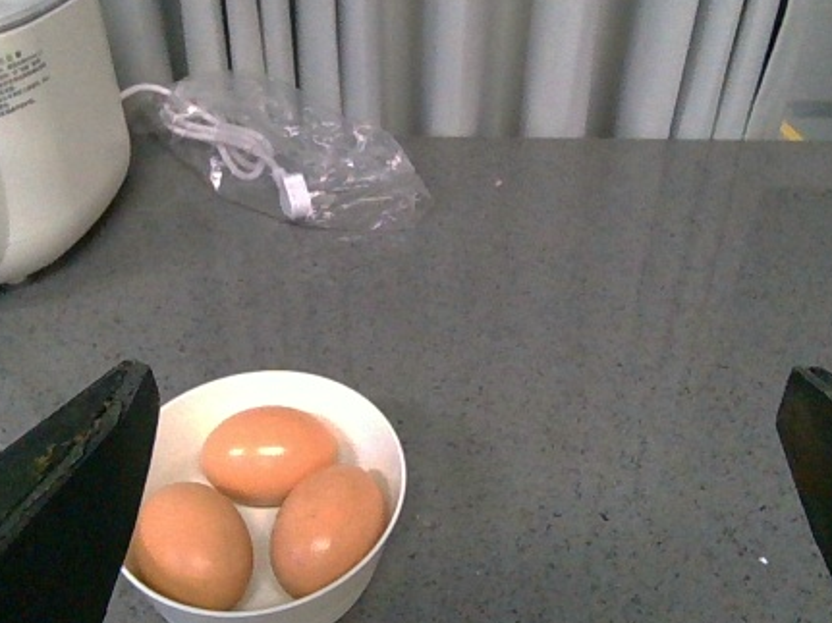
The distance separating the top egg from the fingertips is 24.3 centimeters.
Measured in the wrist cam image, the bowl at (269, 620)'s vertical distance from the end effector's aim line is 17.9 centimeters down.
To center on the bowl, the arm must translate left.
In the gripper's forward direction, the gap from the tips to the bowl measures 7.9 centimeters.
